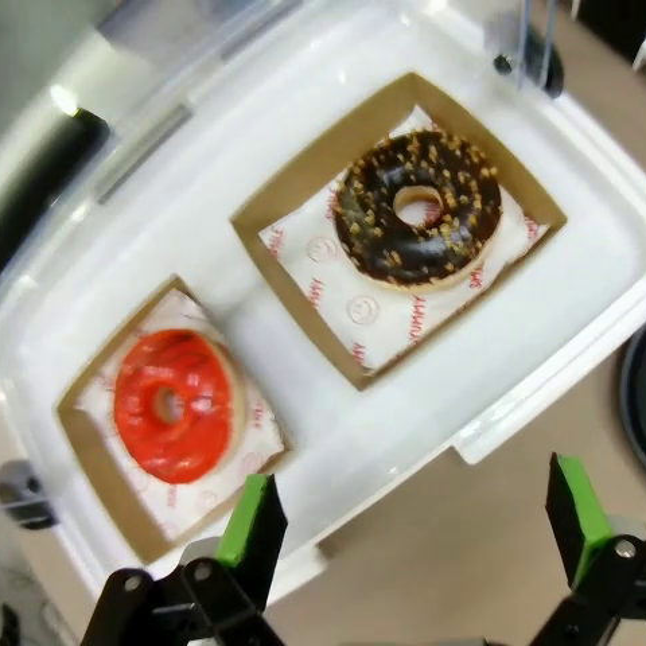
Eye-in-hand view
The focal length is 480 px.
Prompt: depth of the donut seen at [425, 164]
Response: 24.9 cm

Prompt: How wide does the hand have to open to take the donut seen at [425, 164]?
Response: 9.0 cm

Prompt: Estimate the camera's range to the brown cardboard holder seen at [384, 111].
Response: 27.2 cm

